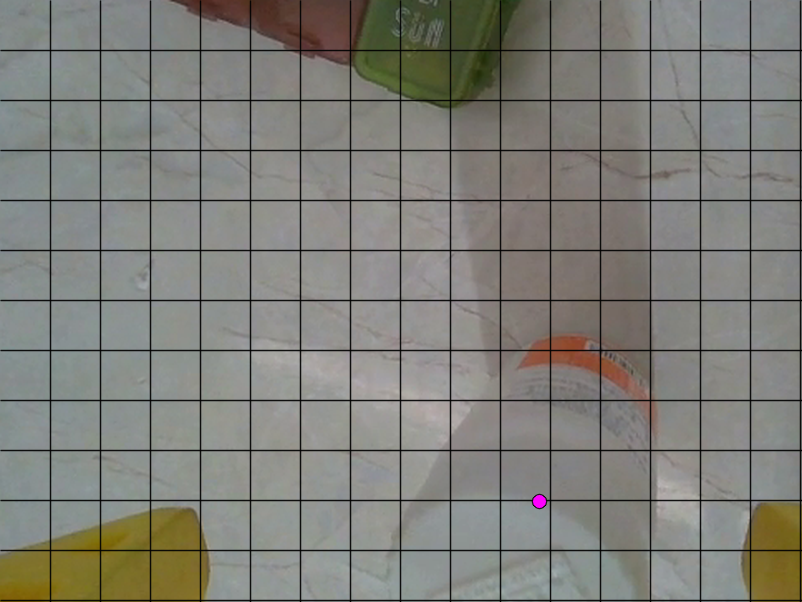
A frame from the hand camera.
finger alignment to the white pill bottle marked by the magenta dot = Right: 1 centimeter, then up: 0 centimeters
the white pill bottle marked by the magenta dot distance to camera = 10 centimeters
